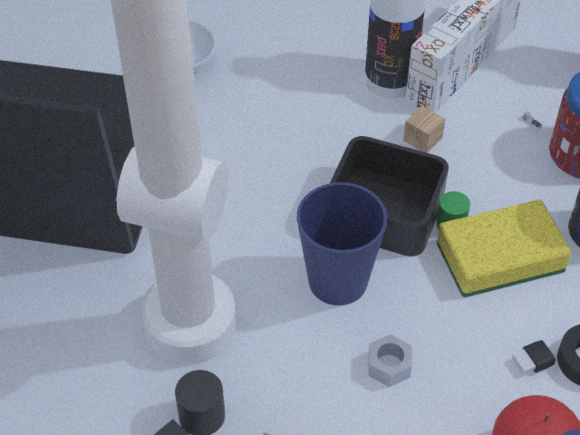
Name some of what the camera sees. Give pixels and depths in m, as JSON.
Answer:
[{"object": "cylinder", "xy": [452, 207], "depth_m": 1.099}, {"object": "cube", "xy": [424, 130], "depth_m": 1.171}]

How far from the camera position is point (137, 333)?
3.434ft

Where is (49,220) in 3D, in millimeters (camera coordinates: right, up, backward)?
(-233, -3, -1075)

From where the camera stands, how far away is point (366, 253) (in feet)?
3.261

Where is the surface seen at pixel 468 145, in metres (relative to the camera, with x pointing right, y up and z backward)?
(0.194, 0.078, -1.199)

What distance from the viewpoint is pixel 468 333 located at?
1.046m

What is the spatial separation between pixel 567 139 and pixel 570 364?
0.253 meters

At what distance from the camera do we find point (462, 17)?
1.202m

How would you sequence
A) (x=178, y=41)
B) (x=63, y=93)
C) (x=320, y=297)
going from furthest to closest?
(x=63, y=93) → (x=320, y=297) → (x=178, y=41)

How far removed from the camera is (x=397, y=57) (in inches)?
47.07

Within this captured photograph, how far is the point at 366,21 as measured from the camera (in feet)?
4.349

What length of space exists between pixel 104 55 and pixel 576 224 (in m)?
0.569

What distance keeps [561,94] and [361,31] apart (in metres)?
0.245

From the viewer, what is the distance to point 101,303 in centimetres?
106.8

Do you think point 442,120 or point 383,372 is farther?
point 442,120

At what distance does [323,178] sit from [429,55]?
0.171 m

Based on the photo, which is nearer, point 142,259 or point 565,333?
point 565,333

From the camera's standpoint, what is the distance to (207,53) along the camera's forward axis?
1.274m
